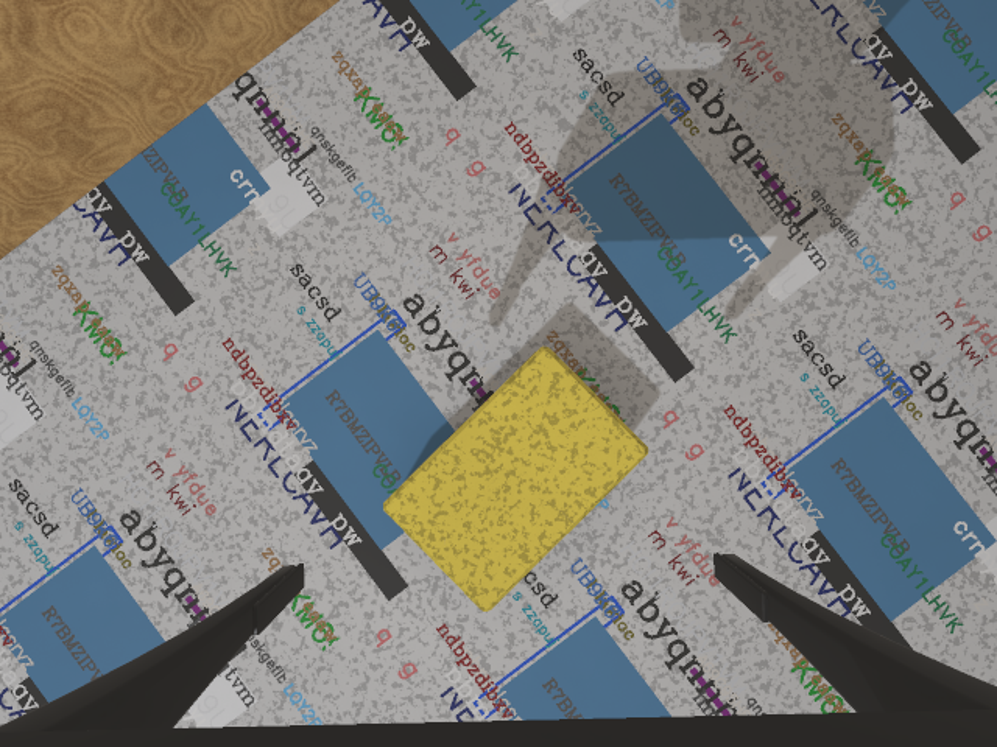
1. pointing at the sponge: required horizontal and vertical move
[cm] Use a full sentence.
To aim the arm at the sponge, jog it 0.4 centimeters to the right and 0.6 centimeters up.
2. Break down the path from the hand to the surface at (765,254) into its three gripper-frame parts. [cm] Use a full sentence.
Measured from the fingertips in the gripper frame, the surface at (765,254) lies 13.6 centimeters to the right, 11.5 centimeters up and 12.5 centimeters forward.
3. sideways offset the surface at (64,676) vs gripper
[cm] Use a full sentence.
I need to move sideways to line up with the surface at (64,676), and the move is 23.1 centimeters to the left.
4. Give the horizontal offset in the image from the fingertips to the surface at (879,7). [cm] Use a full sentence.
Relative to the jaws, the side-to-side position of the surface at (879,7) is 19.6 centimeters to the right.
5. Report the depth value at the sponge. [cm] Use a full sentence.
The estimated depth of the sponge from the camera is 21.1 centimeters.
